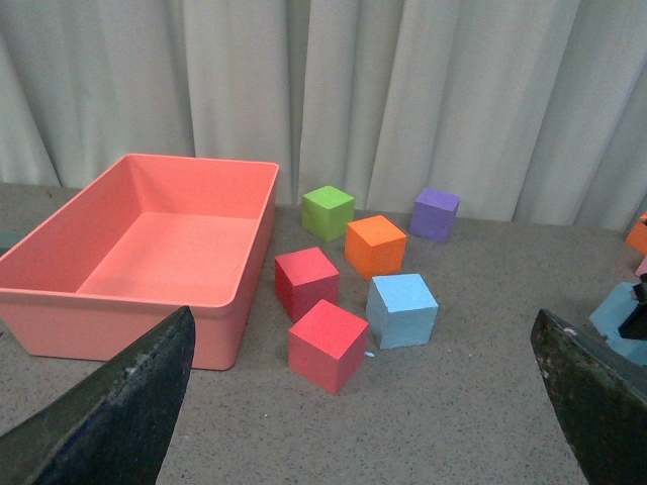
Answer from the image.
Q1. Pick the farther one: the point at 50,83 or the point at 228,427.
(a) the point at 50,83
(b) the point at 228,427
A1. a

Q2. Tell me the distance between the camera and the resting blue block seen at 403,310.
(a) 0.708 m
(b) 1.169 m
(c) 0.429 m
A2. c

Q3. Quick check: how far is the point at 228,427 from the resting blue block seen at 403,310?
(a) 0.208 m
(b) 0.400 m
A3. a

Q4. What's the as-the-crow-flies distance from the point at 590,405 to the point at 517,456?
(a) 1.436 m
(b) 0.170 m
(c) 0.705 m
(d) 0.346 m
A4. d

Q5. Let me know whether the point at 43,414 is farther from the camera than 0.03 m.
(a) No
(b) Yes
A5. b

